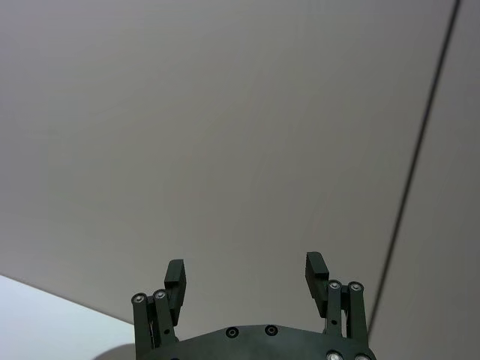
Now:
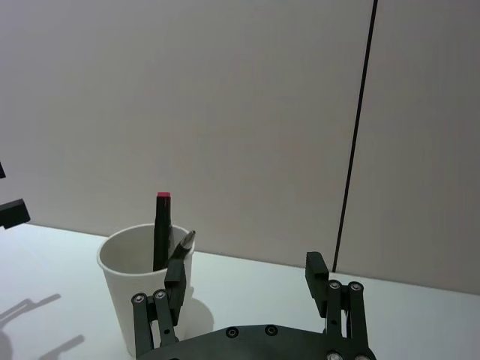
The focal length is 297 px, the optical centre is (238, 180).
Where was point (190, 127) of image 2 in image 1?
[211, 218]
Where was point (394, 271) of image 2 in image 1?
out of view
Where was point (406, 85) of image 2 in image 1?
[474, 218]
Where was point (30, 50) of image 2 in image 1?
[60, 113]
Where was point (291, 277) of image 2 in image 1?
out of view
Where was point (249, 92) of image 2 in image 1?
[282, 193]
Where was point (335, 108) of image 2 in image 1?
[382, 228]
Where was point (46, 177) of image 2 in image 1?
[53, 237]
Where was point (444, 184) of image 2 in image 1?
out of view
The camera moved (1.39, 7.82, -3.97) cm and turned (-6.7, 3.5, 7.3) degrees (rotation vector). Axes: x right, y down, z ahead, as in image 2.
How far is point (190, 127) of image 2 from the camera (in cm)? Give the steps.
In image 1: (211, 218)
Lens distortion: small
Without the rotation = (211, 218) rotated by (6.7, -3.5, -7.3) degrees = (196, 188)
Shift in y = 188 - 127 = 61 px
Pixels from centre = 188 - 180 = 8 px
Depth = (focal length * move down - pixels from centre * move ahead) / shift = (297 * 7.82 - 8 * (-3.97)) / 61 = (2322.54 - (-31.76)) / 61 = 2354.3 / 61 = 38.6 cm
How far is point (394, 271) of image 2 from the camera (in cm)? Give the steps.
In image 1: out of view, so can't triangulate
Depth ~ 39.8 cm
